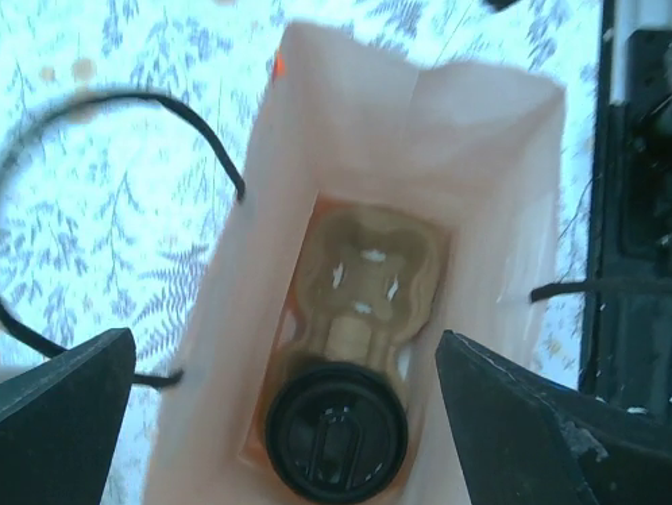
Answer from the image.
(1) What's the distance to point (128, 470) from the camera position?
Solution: 43.3 cm
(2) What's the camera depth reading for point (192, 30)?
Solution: 51.1 cm
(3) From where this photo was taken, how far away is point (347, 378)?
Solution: 32.4 cm
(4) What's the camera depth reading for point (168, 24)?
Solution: 51.3 cm
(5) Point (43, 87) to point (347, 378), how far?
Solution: 42.4 cm
